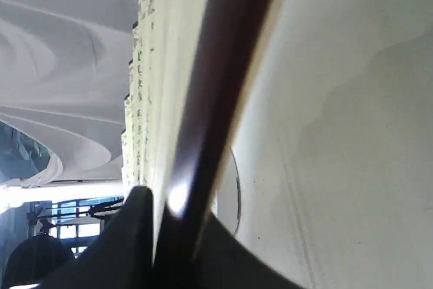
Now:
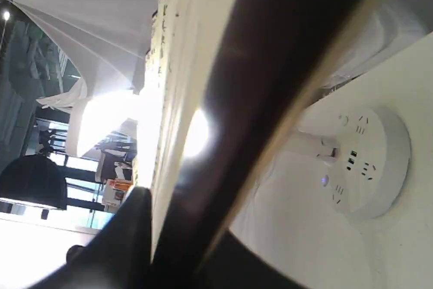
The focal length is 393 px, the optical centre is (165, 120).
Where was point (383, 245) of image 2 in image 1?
hidden
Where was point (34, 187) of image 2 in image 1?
[42, 268]
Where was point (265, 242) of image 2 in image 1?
hidden
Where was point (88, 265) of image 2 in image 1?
on the gripper
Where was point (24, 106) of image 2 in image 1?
hidden
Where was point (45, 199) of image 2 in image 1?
hidden
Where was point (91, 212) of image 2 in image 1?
hidden
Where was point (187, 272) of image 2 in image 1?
on the gripper
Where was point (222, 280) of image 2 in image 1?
on the gripper
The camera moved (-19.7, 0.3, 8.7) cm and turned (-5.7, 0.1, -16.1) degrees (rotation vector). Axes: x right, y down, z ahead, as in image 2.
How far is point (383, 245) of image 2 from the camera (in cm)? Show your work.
Match in image 1: hidden, so can't triangulate
Depth by eye: about 46.1 cm
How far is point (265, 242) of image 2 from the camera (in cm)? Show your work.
Match in image 1: hidden, so can't triangulate
Depth by eye: about 76.4 cm
